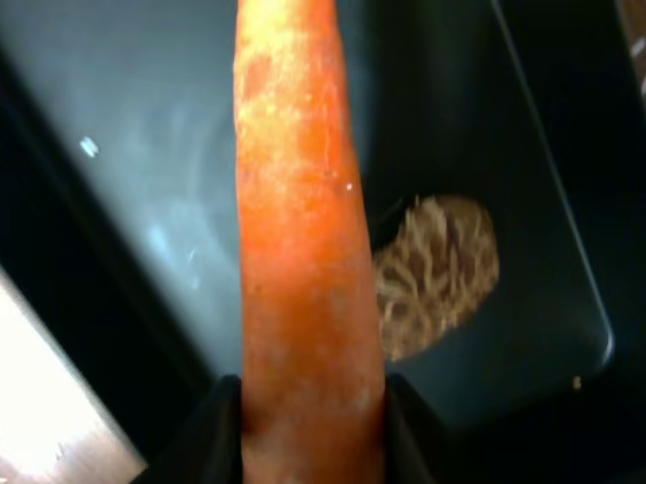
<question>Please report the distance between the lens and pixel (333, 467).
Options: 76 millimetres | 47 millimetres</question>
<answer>76 millimetres</answer>
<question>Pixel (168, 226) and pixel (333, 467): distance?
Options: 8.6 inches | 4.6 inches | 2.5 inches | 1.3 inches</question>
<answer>4.6 inches</answer>
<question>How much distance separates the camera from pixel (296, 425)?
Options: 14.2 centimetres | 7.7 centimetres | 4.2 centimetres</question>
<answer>7.7 centimetres</answer>
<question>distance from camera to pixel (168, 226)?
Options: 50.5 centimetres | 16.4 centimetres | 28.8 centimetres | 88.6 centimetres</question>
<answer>16.4 centimetres</answer>
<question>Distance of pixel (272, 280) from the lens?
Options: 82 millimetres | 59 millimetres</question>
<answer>82 millimetres</answer>
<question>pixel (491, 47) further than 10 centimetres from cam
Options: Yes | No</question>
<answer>Yes</answer>
